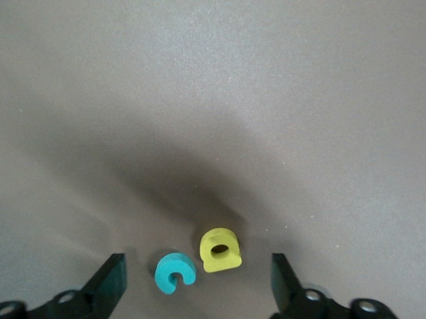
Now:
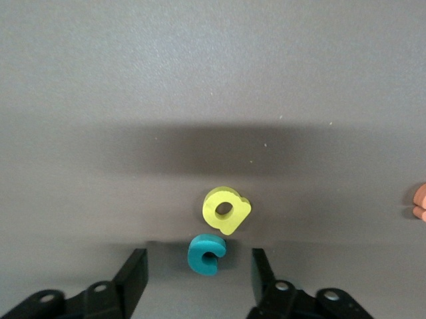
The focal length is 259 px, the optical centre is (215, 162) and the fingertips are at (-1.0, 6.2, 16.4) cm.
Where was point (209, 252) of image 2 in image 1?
[178, 272]
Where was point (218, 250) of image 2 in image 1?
[188, 274]
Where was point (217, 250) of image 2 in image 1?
[187, 274]
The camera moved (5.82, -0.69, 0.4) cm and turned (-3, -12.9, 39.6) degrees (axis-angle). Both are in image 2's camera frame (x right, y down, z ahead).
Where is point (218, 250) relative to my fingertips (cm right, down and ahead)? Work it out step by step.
Match in image 1: (188, 274)
Lens distortion: small
Without the rotation = (188, 274) rotated by (3, 12.9, -39.6) degrees = (316, 234)
Parallax in x = 316 - 218 = 98 px
Pixels from centre = 316 - 215 = 101 px
Depth = (focal length * move right - pixels from centre * move ahead) / parallax = (259 * 5.82 - 101 * 0.4) / 98 = (1507.38 - 40.4) / 98 = 1466.98 / 98 = 15.0 cm
Right of the camera = (x - centre x) * depth / focal length = (218 - 215) * 15.0 / 259 = 0.2 cm
Down from the camera = (y - centre y) * depth / focal length = (250 - 162) * 15.0 / 259 = 5.1 cm
From the fingertips = (right, down, depth) - fingertips = (0.2, 5.1, 15.0) - (-1.0, 6.2, 16.4) = (1.2, -1.1, -1.4) cm
Between the fingers? maybe
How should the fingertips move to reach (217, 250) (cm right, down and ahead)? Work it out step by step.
Match in image 1: (187, 274)
Lens distortion: small
Without the rotation = (187, 274) rotated by (3, 12.9, -39.6) degrees = (316, 235)
Parallax in x = 316 - 217 = 99 px
Pixels from centre = 316 - 215 = 101 px
Depth = (focal length * move right - pixels from centre * move ahead) / parallax = (259 * 5.82 - 101 * 0.4) / 99 = (1507.38 - 40.4) / 99 = 1466.98 / 99 = 14.8 cm
Right of the camera = (x - centre x) * depth / focal length = (217 - 215) * 14.8 / 259 = 0.1 cm
Down from the camera = (y - centre y) * depth / focal length = (250 - 162) * 14.8 / 259 = 5.0 cm
From the fingertips = (right, down, depth) - fingertips = (0.1, 5.0, 14.8) - (-1.0, 6.2, 16.4) = (1.1, -1.2, -1.6) cm
Between the fingers? maybe
